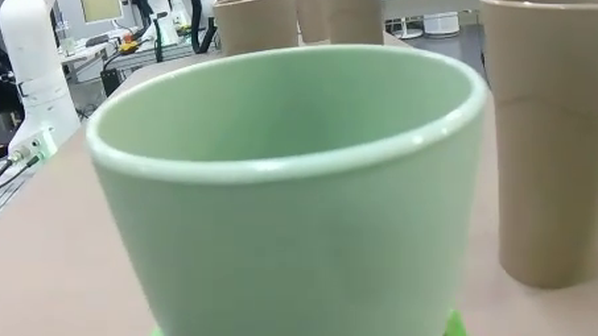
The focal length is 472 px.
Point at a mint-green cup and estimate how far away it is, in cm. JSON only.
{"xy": [289, 222], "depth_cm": 6.1}
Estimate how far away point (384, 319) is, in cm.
7.3
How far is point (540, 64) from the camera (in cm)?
18.9
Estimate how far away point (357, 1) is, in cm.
57.7
